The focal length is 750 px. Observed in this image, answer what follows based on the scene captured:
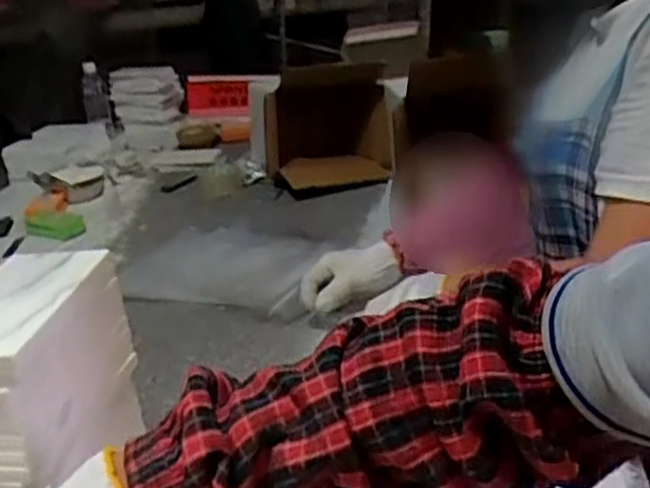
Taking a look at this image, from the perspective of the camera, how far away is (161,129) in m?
2.404

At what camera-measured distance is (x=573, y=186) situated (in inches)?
27.79

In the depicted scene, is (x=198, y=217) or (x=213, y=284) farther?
(x=198, y=217)

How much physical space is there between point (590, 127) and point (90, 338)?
462mm

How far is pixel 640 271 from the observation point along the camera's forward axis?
0.295 m

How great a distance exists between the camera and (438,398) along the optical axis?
1.143ft

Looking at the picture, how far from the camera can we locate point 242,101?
2353 mm

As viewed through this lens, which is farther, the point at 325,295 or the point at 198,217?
the point at 198,217

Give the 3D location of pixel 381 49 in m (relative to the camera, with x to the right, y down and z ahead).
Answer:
(0.179, -0.611, 2.372)

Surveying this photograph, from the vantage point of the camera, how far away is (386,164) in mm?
1652

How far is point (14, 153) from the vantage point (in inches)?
72.94

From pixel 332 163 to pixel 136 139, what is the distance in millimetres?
1066

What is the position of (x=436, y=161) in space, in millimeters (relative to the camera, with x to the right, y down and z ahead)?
(210, -155, 1417)

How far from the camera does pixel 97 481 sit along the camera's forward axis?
1.251 ft

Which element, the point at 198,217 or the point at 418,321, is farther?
the point at 198,217

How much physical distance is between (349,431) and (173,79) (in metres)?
2.266

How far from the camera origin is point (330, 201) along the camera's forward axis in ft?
4.748

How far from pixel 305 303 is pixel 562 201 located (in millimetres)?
390

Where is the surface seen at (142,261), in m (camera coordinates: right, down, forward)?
(-0.305, 0.030, 1.258)

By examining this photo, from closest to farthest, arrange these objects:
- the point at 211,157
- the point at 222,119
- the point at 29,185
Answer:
1. the point at 29,185
2. the point at 211,157
3. the point at 222,119

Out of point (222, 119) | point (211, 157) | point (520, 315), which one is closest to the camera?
point (520, 315)

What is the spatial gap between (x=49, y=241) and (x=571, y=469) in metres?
1.279

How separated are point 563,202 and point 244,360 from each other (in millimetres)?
430
